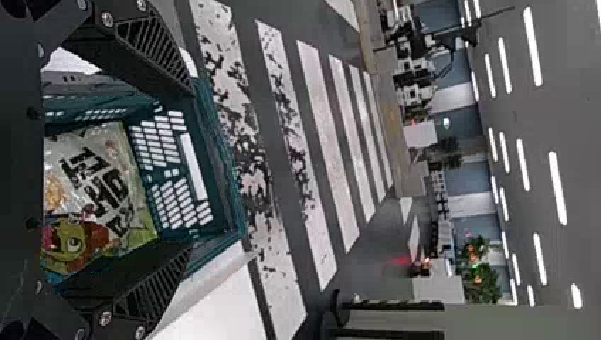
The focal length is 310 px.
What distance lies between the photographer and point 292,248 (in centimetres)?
225.9

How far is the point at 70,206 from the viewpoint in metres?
0.32

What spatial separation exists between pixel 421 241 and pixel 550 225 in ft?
10.11

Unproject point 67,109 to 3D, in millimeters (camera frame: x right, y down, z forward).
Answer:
(-240, -61, 313)

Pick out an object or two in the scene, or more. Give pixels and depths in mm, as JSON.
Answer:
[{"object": "pale green snack bag", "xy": [107, 191], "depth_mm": 362}, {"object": "teal crate", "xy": [231, 187], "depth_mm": 386}]

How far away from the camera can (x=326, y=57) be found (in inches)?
150.02

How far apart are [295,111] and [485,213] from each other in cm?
1300.4

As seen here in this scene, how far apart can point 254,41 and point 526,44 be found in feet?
17.60

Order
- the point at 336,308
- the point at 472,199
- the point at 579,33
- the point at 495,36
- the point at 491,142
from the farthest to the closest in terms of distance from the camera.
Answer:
the point at 472,199, the point at 491,142, the point at 495,36, the point at 579,33, the point at 336,308

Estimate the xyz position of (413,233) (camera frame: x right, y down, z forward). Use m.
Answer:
(2.708, 1.556, 7.387)

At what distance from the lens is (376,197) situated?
473.3 centimetres

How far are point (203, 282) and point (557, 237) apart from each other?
718.5cm

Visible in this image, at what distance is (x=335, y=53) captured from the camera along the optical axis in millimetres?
4188

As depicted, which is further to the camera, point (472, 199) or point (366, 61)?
point (472, 199)

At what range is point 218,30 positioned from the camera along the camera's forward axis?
192.7 centimetres

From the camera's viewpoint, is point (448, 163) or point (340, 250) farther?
point (448, 163)

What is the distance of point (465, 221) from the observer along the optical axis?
1317.6 cm

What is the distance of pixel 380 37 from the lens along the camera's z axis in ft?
20.84
